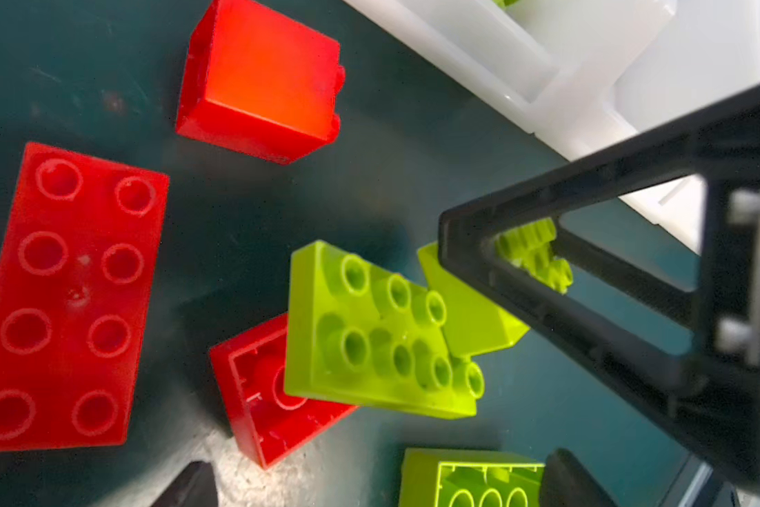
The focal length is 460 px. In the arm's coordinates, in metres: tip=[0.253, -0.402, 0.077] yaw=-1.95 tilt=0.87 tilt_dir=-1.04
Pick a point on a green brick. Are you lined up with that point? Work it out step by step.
Green brick: pixel (365, 346)
Where the gripper would land if it went straight down: (271, 426)
Offset right in the image ≈ 0.006 m
Offset up in the image ≈ 0.022 m
Image right, in the arm's axes = (cos(yaw), sin(yaw)) = (cos(-1.95), sin(-1.95)) = (-0.370, -0.929)
Image up, in the arm's axes = (-sin(yaw), cos(yaw)) = (0.929, -0.370)
Move = offset right × image right + offset up × image up = 0.006 × (-0.370, -0.929) + 0.022 × (0.929, -0.370) = (0.018, -0.014) m
Target = tip + move = (0.253, -0.402) + (0.018, -0.014) = (0.271, -0.416) m
Distance to move = √(0.018² + (-0.014)²) = 0.023 m
Lined up (within 0.02 m)? 0.023 ≥ 0.02, so no
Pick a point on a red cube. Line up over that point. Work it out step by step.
Red cube: pixel (265, 73)
Where the gripper would land if it went straight down: (271, 426)
Offset right in the image ≈ -0.012 m
Offset up in the image ≈ 0.090 m
Image right, in the arm's axes = (cos(yaw), sin(yaw)) = (cos(-1.95), sin(-1.95)) = (-0.370, -0.929)
Image up, in the arm's axes = (-sin(yaw), cos(yaw)) = (0.929, -0.370)
Move = offset right × image right + offset up × image up = -0.012 × (-0.370, -0.929) + 0.090 × (0.929, -0.370) = (0.088, -0.022) m
Target = tip + move = (0.253, -0.402) + (0.088, -0.022) = (0.341, -0.424) m
Distance to move = √(0.088² + (-0.022)²) = 0.091 m
Lined up before moving (within 0.02 m)? 0.091 ≥ 0.02, so no
